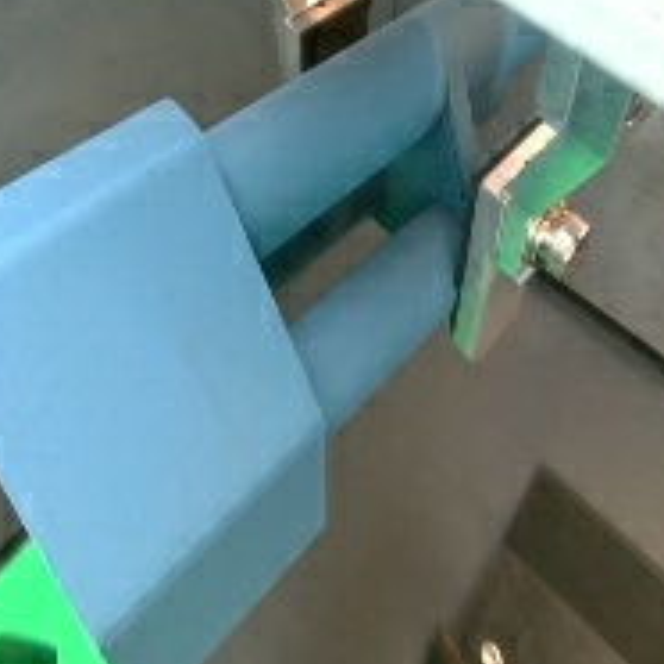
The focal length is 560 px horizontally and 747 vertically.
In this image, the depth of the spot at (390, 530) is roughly 0.319 m.
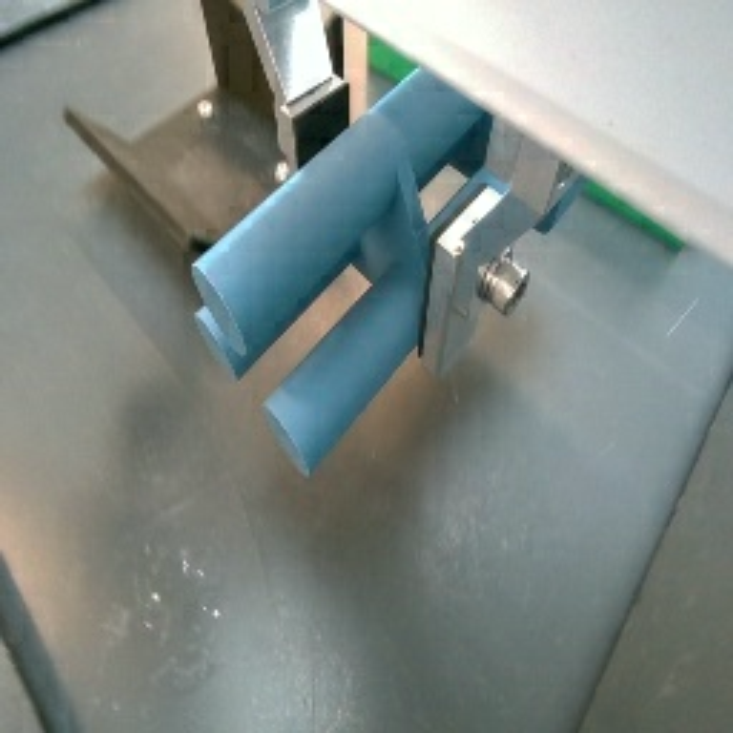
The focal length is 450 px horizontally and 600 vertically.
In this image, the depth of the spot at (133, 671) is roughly 0.157 m.
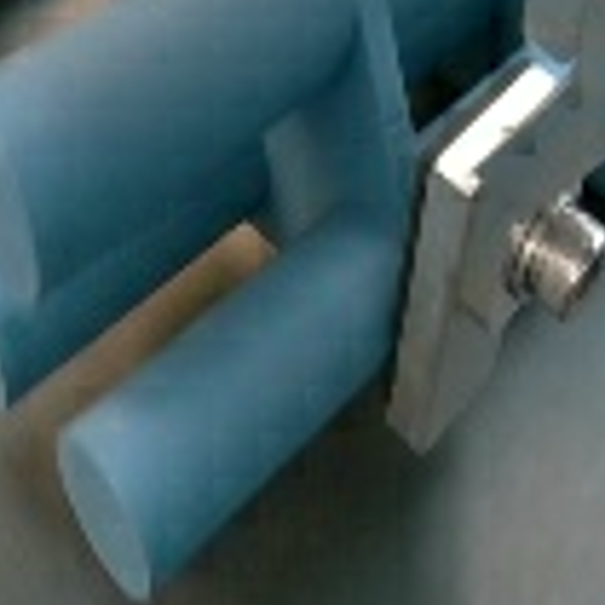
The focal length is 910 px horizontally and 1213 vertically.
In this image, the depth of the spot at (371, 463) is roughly 0.152 m.
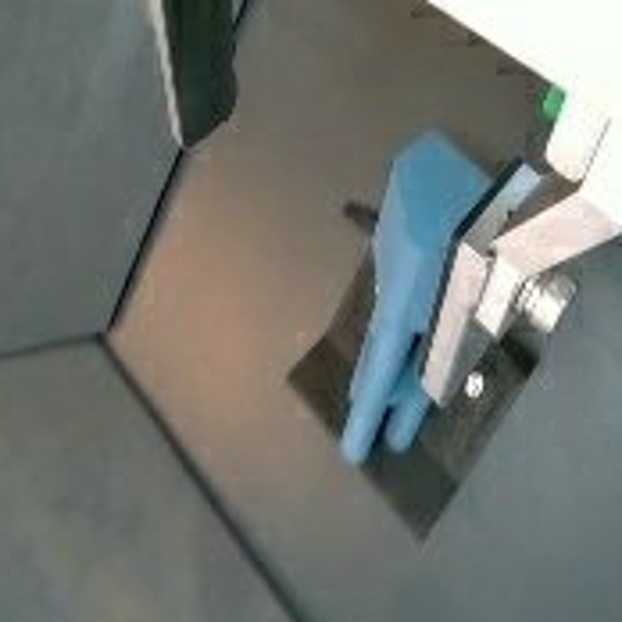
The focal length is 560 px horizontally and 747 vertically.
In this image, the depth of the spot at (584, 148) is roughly 0.095 m.
